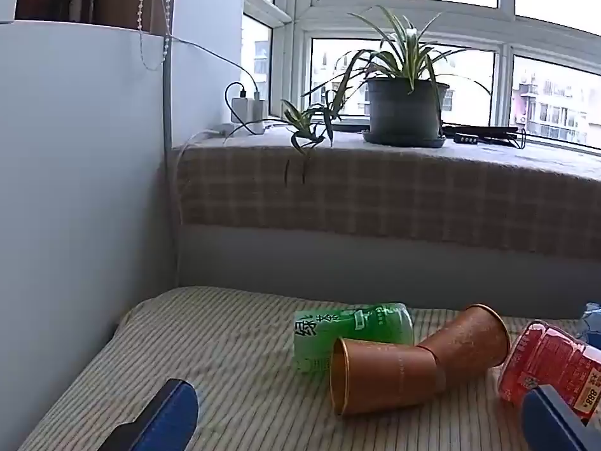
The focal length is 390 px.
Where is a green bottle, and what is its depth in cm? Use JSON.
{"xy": [387, 321], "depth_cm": 37.6}
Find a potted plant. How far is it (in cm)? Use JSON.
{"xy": [398, 71], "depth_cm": 59.5}
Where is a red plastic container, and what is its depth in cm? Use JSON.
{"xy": [546, 355], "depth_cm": 30.6}
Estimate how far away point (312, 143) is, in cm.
52.7
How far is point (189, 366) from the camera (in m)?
0.380
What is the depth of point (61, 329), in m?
0.383
